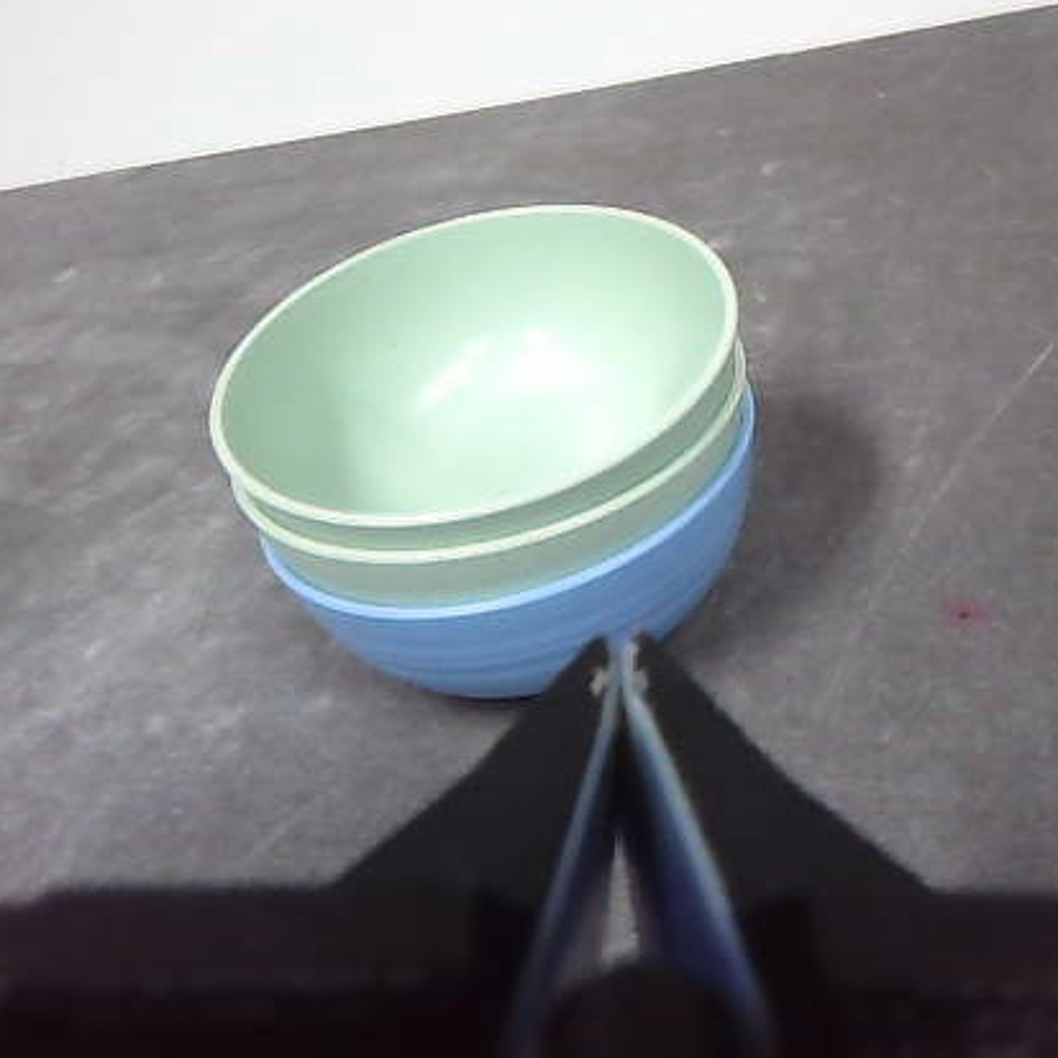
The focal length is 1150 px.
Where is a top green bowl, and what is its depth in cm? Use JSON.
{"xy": [490, 370], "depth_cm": 35.6}
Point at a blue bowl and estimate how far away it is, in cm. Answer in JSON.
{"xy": [490, 649], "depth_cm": 26.4}
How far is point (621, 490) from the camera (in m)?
0.25
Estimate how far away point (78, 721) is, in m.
0.34
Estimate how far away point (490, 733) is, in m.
0.30
